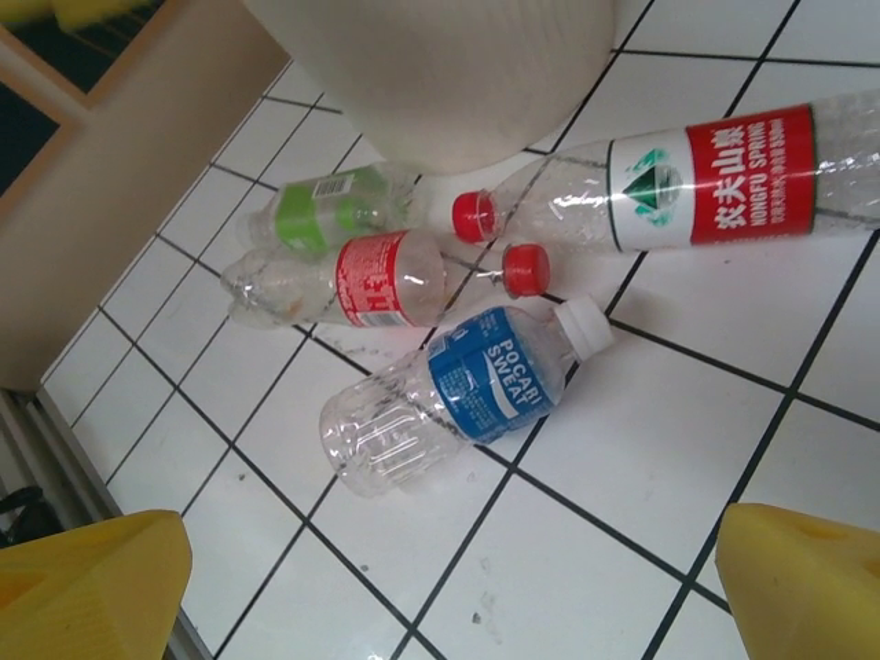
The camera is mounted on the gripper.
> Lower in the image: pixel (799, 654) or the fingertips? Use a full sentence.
In the image, pixel (799, 654) appears lower than the fingertips.
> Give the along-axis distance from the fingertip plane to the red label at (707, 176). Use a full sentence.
In the pointing direction, the distance still to close between the jaws and the red label at (707, 176) is 0.196 m.
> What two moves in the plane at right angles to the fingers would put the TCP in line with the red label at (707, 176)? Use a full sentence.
To aim the arm at the red label at (707, 176), jog it 0.124 m to the right and 0.026 m up.
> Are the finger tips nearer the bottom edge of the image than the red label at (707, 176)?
Yes.
